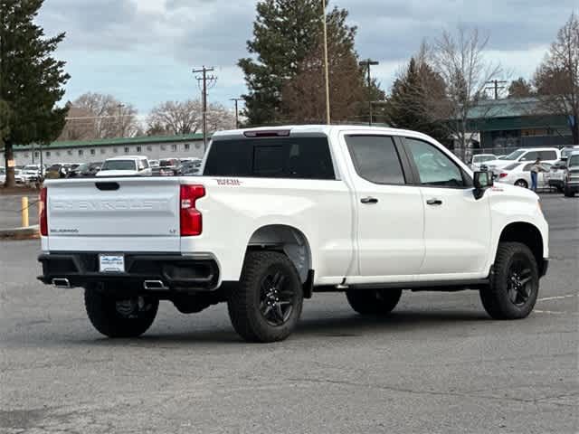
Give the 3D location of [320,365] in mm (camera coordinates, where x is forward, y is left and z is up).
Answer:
(8797, -239, -1139)

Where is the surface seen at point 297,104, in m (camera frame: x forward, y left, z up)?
(79.88, -0.53, 7.83)

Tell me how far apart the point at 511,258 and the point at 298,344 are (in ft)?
9.61

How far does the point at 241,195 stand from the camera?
970 cm

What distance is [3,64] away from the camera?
74938 millimetres

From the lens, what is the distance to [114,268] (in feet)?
32.0

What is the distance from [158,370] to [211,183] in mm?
1685

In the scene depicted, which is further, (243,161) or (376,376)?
(243,161)

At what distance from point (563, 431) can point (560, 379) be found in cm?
166

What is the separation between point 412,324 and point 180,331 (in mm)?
2373

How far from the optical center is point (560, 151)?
2306 inches

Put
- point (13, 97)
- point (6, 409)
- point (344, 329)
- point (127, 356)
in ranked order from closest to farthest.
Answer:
point (6, 409) < point (127, 356) < point (344, 329) < point (13, 97)

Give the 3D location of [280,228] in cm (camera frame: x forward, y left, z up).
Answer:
(1025, 8, -10)

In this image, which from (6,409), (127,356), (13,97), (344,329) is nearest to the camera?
(6,409)

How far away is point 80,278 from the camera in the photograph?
9984mm

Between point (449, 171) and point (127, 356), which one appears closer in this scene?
point (127, 356)

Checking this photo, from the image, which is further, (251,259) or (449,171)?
(449,171)

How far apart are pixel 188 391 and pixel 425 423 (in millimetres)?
1789

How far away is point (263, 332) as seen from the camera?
9.81 m

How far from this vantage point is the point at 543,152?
181ft

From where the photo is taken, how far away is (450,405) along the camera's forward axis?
23.6ft

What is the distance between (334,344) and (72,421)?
366 cm

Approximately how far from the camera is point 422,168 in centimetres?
1147
